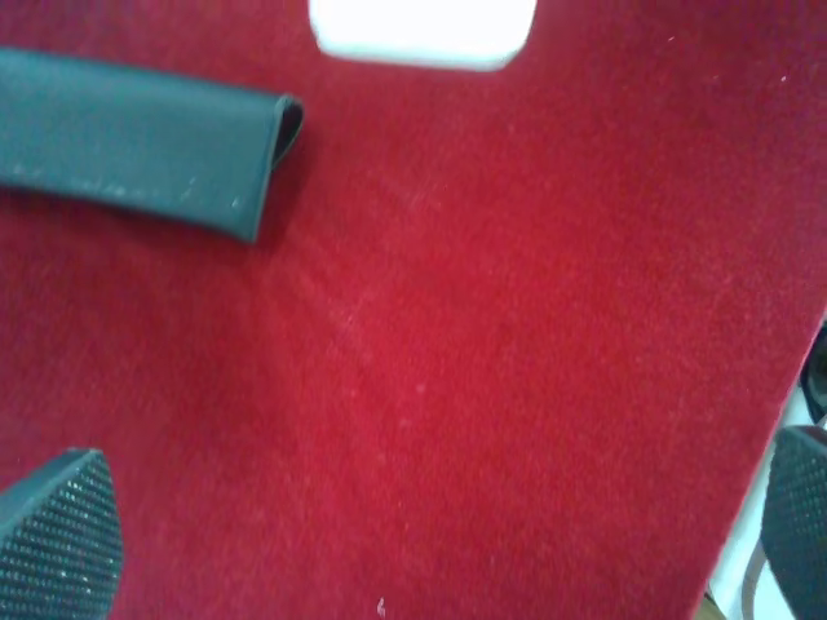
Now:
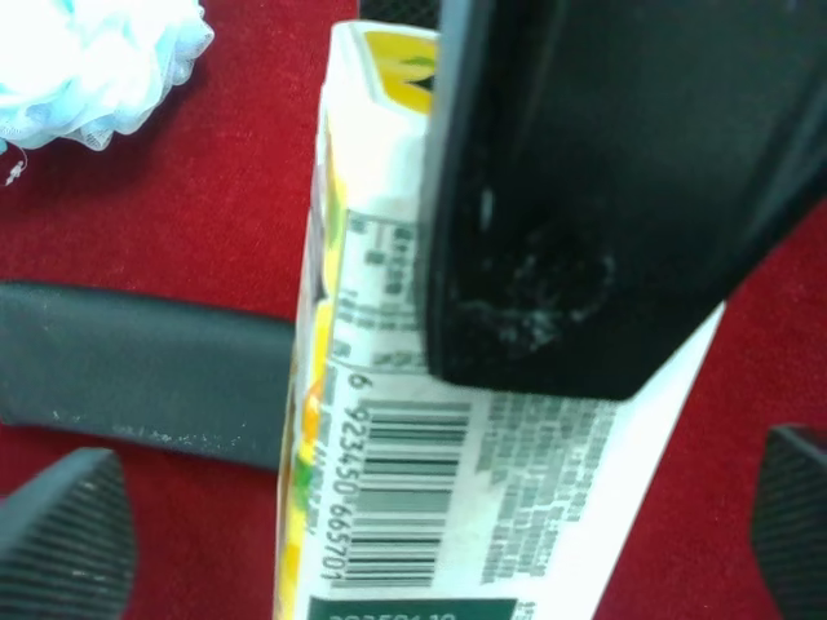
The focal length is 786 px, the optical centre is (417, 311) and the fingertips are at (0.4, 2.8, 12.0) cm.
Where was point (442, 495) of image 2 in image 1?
out of view
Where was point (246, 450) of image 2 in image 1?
[193, 205]
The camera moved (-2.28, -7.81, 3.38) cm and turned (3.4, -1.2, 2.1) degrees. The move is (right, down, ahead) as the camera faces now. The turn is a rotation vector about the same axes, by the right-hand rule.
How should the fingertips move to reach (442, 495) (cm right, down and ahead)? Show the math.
Match in image 1: out of view, so can't triangulate
Estimated depth ≈ 11.7 cm
Right of the camera = (x − centre x) × depth / focal length = (442 − 417) × 11.7 / 786 = 0.4 cm
Down from the camera = (y − centre y) × depth / focal length = (495 − 311) × 11.7 / 786 = 2.7 cm
Offset = (right, down, depth) − fingertips = (0.4, 2.7, 11.7) − (0.4, 2.8, 12.0) = (0.0, -0.1, -0.3) cm
Would the fingertips close on that exact spot? yes
